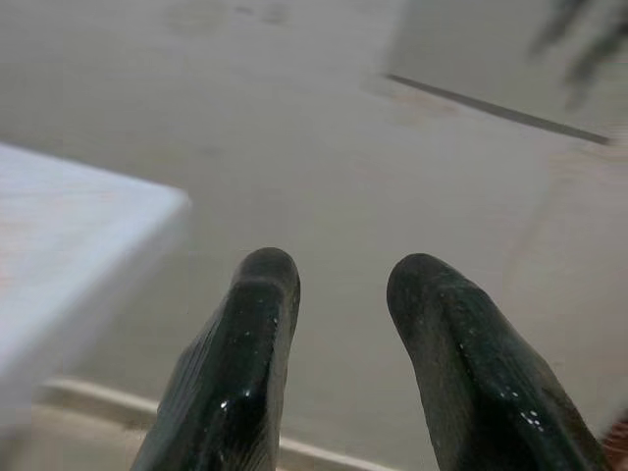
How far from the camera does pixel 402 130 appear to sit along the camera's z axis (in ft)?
1.756

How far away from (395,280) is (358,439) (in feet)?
2.779

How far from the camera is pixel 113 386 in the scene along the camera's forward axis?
839 millimetres

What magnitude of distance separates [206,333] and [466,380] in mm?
42

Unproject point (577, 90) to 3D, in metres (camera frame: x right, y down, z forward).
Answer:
(0.315, -0.171, 0.490)

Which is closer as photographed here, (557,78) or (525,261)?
(557,78)

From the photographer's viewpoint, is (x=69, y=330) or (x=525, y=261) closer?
(x=69, y=330)

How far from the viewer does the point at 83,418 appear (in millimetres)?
841

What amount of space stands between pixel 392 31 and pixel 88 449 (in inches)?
36.67

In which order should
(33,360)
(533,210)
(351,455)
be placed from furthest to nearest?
(351,455), (533,210), (33,360)

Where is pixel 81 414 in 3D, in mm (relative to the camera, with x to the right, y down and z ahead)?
(-502, 390, 846)

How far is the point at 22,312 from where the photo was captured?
0.228 meters

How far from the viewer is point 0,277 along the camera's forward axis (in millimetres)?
245

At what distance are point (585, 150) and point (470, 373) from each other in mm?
578

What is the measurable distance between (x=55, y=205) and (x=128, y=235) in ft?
0.219

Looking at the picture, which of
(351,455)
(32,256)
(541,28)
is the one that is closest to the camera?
(32,256)

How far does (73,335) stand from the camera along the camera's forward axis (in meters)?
0.241

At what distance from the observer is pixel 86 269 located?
10.59 inches

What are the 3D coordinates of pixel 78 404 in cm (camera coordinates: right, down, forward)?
(-51.2, 37.2, 85.3)

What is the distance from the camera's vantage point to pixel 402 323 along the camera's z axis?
94 mm

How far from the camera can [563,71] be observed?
482mm

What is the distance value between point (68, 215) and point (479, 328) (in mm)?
334

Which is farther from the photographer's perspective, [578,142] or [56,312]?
[578,142]
